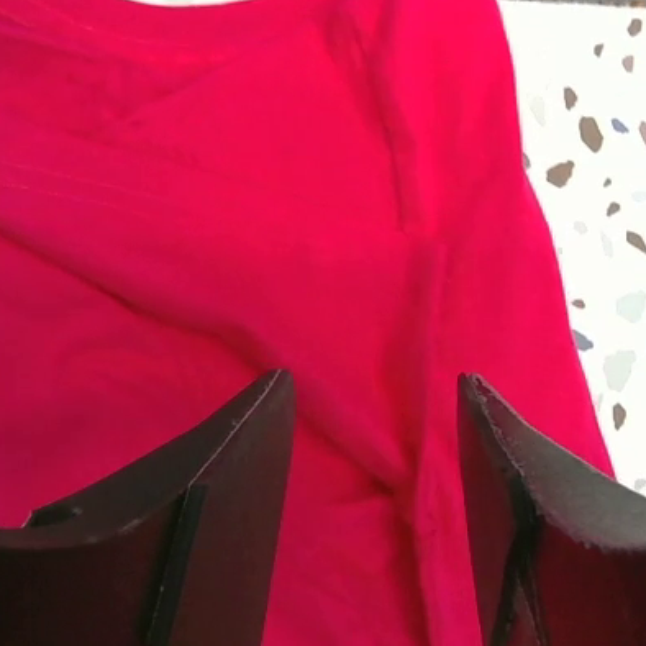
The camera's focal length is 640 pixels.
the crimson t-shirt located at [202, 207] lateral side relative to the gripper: Left
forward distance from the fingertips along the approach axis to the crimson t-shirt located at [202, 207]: 9.4cm
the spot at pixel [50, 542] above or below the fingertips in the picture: Below
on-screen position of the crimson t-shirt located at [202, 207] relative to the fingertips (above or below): Above
